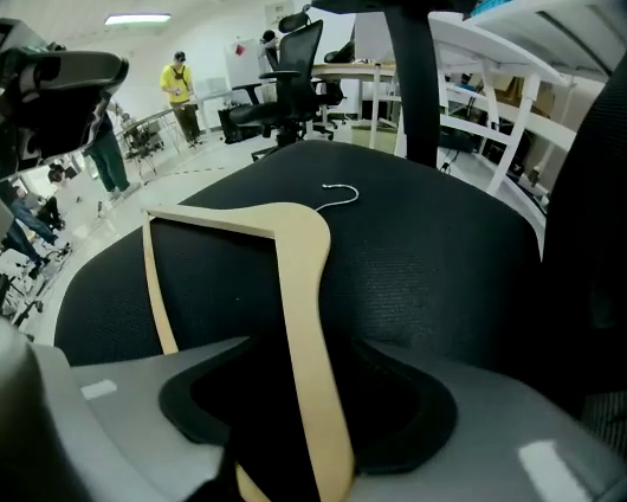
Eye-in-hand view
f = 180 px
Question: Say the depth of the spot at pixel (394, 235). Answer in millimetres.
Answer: approx. 142 mm

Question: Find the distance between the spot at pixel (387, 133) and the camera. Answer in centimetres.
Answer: approx. 126.6 cm

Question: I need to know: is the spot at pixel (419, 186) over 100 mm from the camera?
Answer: yes

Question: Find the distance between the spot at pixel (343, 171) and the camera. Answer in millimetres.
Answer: approx. 217 mm

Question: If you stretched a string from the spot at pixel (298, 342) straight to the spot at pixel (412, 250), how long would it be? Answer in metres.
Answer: approx. 0.107 m

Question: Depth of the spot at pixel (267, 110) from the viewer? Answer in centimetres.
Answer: approx. 83.2 cm

